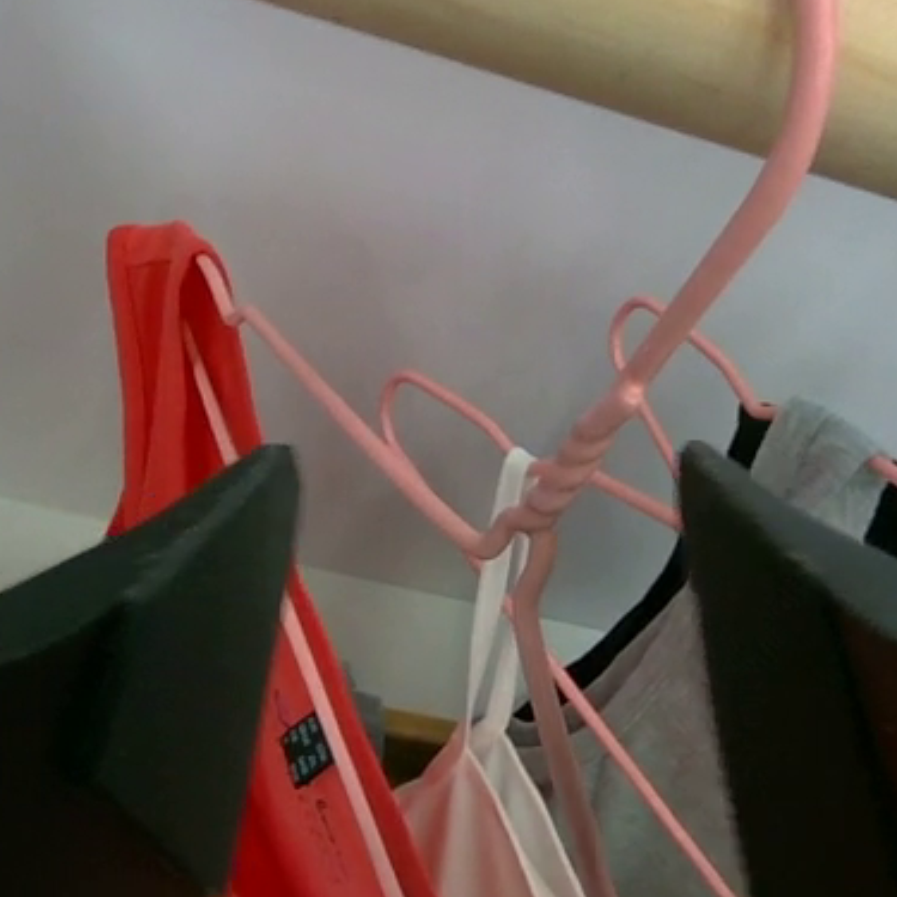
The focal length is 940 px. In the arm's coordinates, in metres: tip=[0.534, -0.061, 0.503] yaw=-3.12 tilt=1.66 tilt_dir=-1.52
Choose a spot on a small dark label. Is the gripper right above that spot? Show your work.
Small dark label: at (304, 745)
Going straight down, the gripper lands at: (314, 802)
Gap right in the picture ≈ -0.006 m
Gap up in the picture ≈ 0.012 m
Picture right, in the arm's axes = (cos(yaw), sin(yaw)) = (cos(-3.12), sin(-3.12)) = (-1.000, -0.022)
Picture up, in the arm's axes = (-sin(yaw), cos(yaw)) = (0.022, -1.000)
Move = gap right × picture right + gap up × picture up = -0.006 × (-1.000, -0.022) + 0.012 × (0.022, -1.000) = (0.006, -0.012) m
Target = tip + move = (0.534, -0.061) + (0.006, -0.012) = (0.540, -0.073) m
Length of the move = √(0.006² + (-0.012)²) = 0.013 m
Lined up (within 0.02 m)? 0.013 < 0.02, so yes
